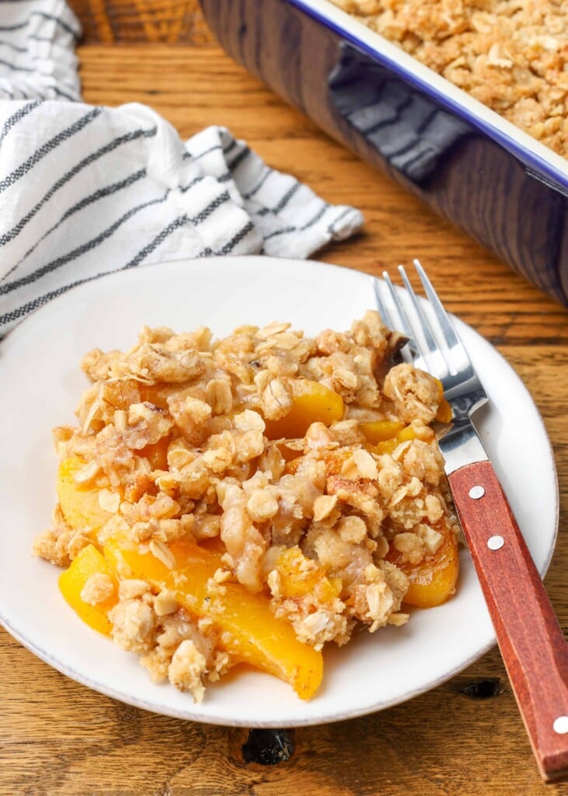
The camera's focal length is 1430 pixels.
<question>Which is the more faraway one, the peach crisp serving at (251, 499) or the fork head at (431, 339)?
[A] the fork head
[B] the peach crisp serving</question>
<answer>[A] the fork head</answer>
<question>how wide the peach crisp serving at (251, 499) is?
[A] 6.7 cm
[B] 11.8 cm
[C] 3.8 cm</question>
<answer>[B] 11.8 cm</answer>
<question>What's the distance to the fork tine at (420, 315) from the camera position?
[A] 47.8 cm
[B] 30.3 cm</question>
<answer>[A] 47.8 cm</answer>
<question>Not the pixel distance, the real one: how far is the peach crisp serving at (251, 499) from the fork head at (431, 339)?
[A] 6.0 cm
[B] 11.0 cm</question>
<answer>[B] 11.0 cm</answer>
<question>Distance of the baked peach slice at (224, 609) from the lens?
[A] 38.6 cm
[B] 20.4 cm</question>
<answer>[A] 38.6 cm</answer>
